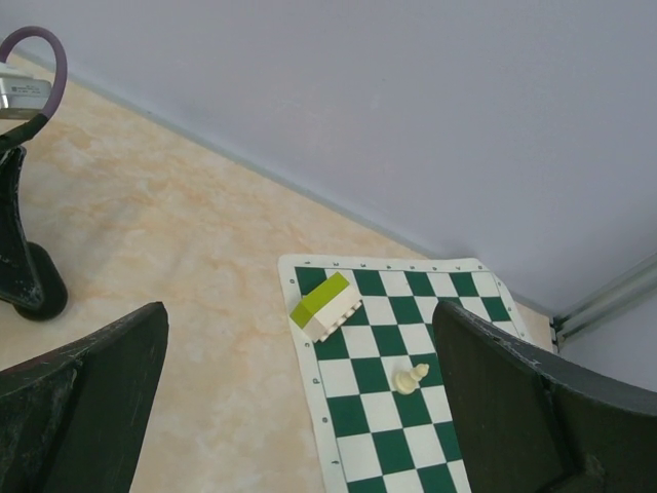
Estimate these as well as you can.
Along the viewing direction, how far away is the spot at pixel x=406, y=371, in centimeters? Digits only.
46.6
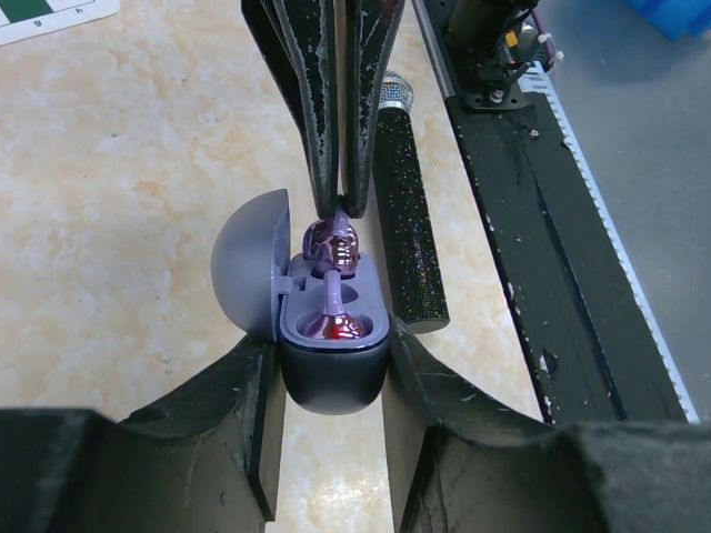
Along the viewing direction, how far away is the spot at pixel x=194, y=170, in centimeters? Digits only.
38.1
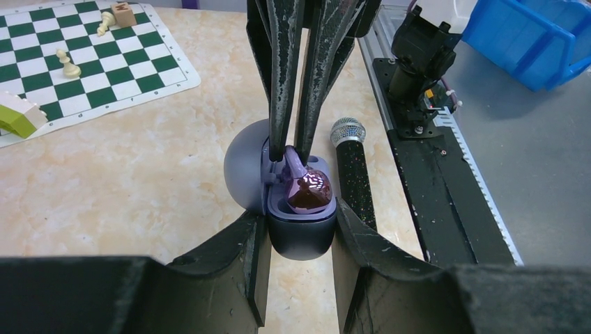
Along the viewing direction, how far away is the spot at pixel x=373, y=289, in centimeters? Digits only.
6.4
